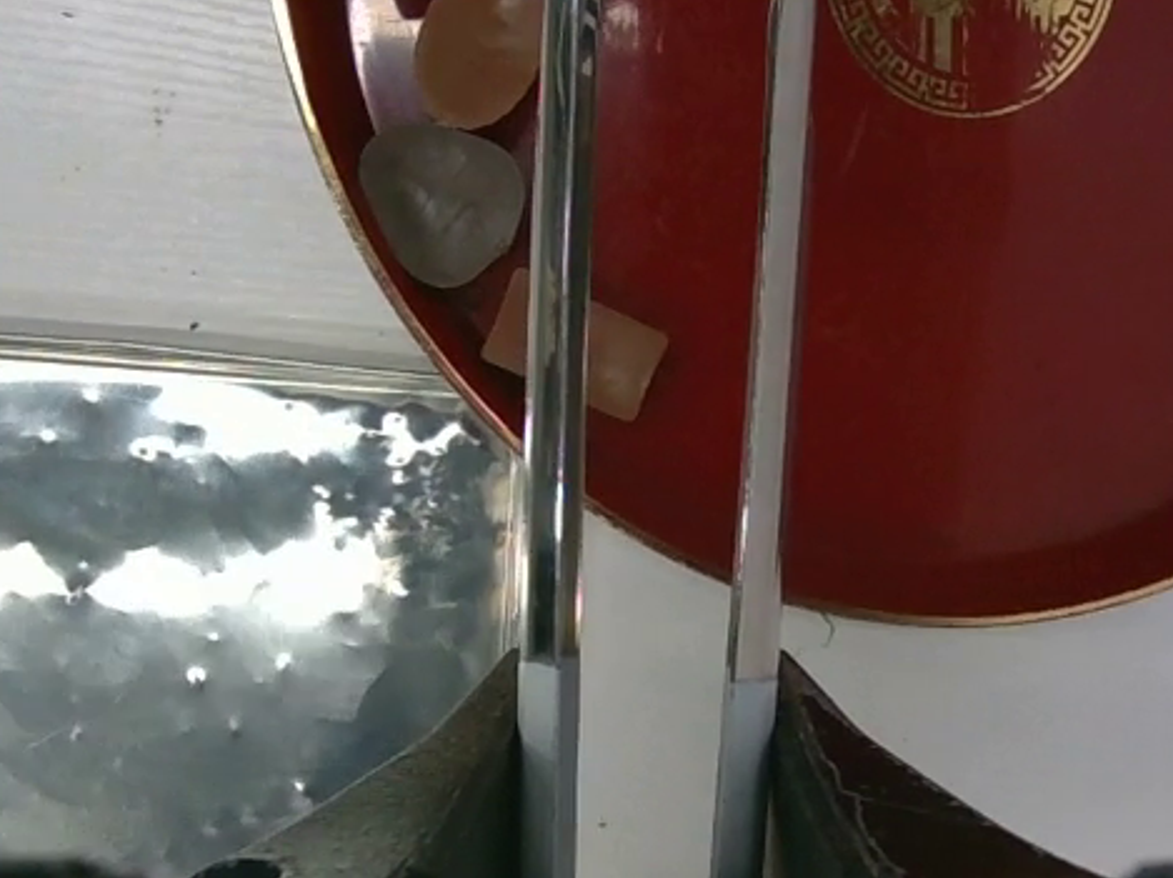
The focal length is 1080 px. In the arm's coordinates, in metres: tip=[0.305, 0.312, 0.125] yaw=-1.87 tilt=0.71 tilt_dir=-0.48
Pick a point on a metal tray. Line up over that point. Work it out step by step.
Metal tray: pixel (76, 581)
Where the gripper would land: (576, 527)
Error right in the picture ≈ -0.115 m
Error up in the picture ≈ -0.010 m
Picture right, in the arm's axes = (cos(yaw), sin(yaw)) = (cos(-1.87), sin(-1.87)) = (-0.295, -0.956)
Picture up, in the arm's axes = (-sin(yaw), cos(yaw)) = (0.956, -0.295)
Move = error right × picture right + error up × picture up = -0.115 × (-0.295, -0.956) + (-0.010) × (0.956, -0.295) = (0.024, 0.113) m
Goal = tip + move = (0.305, 0.312) + (0.024, 0.113) = (0.329, 0.425) m
Length of the move = √(0.024² + 0.113²) = 0.116 m
Lined up before moving (within 0.02 m)? 0.116 ≥ 0.02, so no
